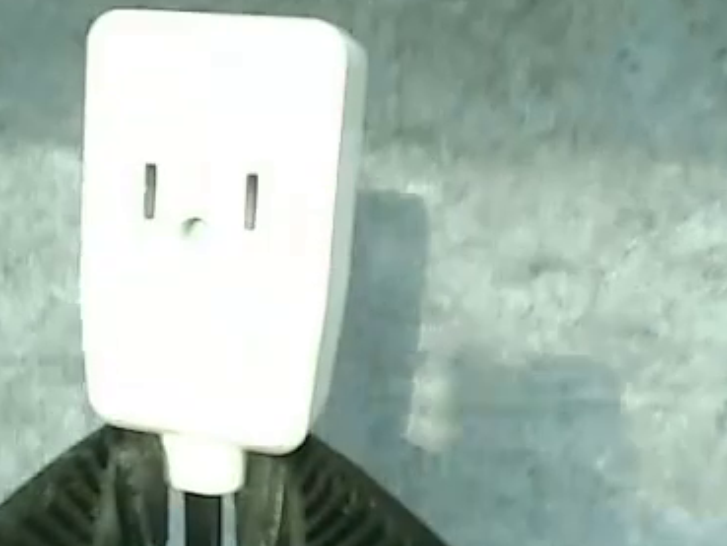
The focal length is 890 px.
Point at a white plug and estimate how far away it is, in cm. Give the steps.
Location: (223, 119)
Edge pixels: (204, 493), (228, 17)
Size in pixels = √((228 - 204)² + (493 - 17)²) = 477 px
Physical size ≈ 5.9 cm
Depth = focal length × physical size / size in pixels = 890 × 5.9 / 477 = 11.0 cm
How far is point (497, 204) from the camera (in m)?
0.18
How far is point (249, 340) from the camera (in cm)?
10.7
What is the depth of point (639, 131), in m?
0.18
